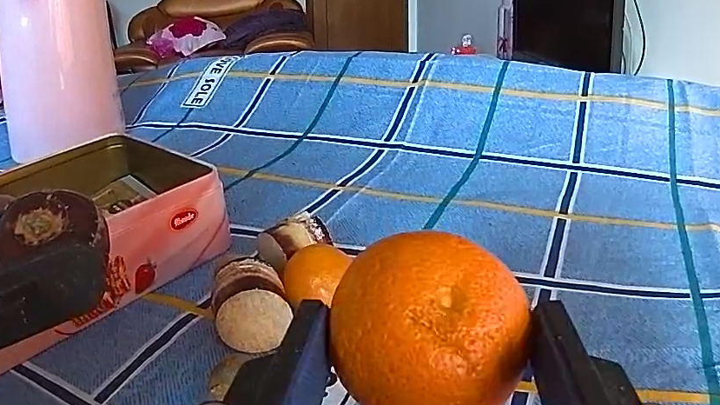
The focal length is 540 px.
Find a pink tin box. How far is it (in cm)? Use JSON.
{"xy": [162, 202], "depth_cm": 25.3}
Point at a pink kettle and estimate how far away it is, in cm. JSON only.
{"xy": [62, 96], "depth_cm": 42.7}
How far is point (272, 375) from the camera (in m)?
0.09
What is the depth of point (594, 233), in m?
0.31
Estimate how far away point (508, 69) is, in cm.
48.6
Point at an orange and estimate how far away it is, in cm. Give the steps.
Position in the image: (428, 315)
Edge pixels: (330, 331), (530, 331)
Span in pixels = 530 - 330 = 200 px
Actual span: about 4.2 cm
Distance = focal length * actual span / span in pixels = 540 * 4.2 / 200 = 11.3 cm
